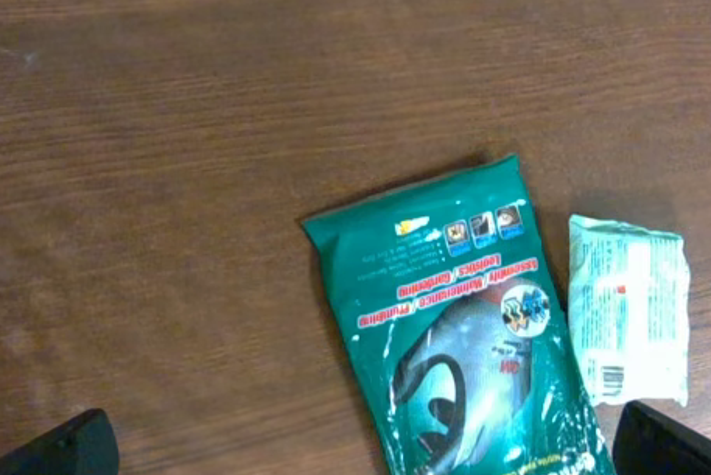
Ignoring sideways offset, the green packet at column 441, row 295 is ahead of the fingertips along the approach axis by 18.9 cm.
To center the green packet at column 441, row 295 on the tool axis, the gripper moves 4.3 cm to the right and 8.1 cm down.
